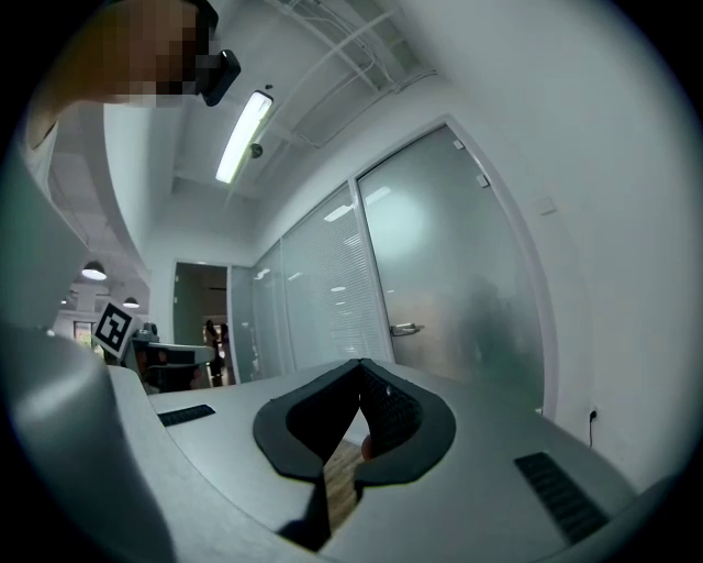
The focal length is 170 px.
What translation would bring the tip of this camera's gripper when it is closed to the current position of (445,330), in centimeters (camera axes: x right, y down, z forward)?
(51.2, 23.7, 73.1)

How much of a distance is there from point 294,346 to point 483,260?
5.945ft

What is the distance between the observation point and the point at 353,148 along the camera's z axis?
52.32 inches

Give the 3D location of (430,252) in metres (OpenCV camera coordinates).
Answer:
(0.444, -0.155, 0.924)

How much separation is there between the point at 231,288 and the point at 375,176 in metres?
2.576

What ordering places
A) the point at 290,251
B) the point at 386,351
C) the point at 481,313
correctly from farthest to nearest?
1. the point at 290,251
2. the point at 386,351
3. the point at 481,313

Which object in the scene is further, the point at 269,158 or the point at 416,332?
the point at 269,158

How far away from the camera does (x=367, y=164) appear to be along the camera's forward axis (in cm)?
119.3

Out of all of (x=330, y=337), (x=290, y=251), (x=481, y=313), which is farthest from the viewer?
(x=290, y=251)

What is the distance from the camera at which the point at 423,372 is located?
2.884ft

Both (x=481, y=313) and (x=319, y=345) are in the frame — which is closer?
(x=481, y=313)

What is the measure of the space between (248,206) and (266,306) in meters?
2.101

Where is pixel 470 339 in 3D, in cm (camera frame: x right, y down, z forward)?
(61.3, 32.2, 74.5)

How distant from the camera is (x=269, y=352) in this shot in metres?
2.048

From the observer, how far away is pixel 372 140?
3.931 feet

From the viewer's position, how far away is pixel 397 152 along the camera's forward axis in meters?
1.079

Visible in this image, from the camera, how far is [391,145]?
1072 millimetres

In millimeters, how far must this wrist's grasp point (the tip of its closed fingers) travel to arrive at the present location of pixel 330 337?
1326

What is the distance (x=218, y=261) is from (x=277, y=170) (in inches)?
69.10

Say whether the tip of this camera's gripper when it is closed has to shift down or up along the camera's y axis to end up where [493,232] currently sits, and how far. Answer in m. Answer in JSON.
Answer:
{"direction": "up", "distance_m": 0.292}

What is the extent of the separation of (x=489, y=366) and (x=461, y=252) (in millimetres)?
630

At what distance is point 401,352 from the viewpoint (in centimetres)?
98.6

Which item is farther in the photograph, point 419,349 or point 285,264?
point 285,264

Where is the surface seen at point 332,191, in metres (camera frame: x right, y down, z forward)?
(-0.208, -0.799, 1.418)

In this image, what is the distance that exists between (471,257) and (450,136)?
84.7 cm

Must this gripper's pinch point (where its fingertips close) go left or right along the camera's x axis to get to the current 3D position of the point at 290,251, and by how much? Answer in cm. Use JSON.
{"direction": "left", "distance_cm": 73.2}

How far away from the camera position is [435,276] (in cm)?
89.5
